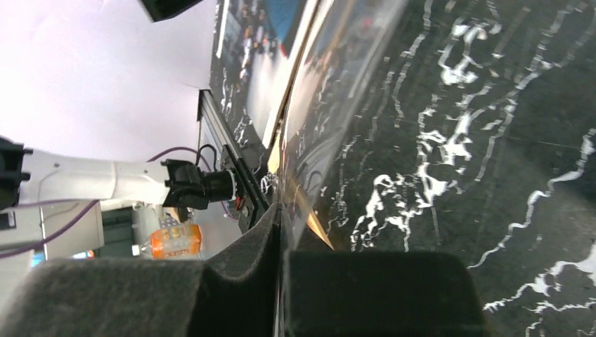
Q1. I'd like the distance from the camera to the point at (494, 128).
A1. 19.4 cm

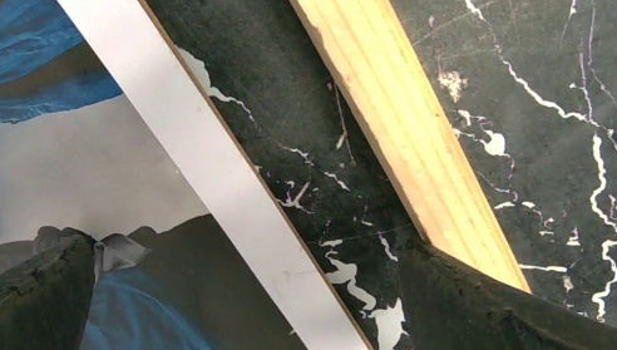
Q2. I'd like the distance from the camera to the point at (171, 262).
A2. 14.9 cm

